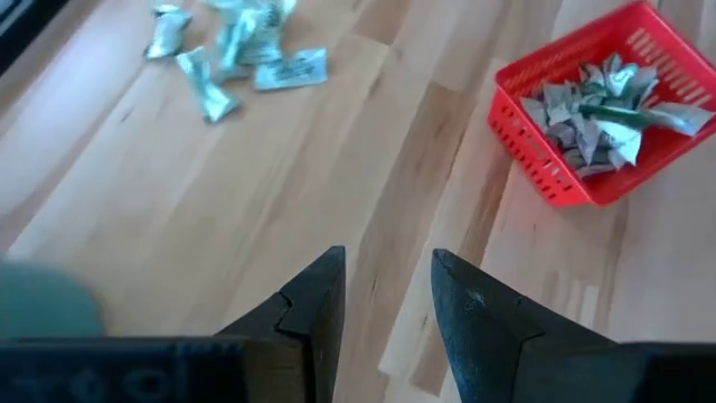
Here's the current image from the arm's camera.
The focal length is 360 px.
Q1. Robot, is the basket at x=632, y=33 under 80 cm from your finger tips?
A. Yes
B. No
A1. A

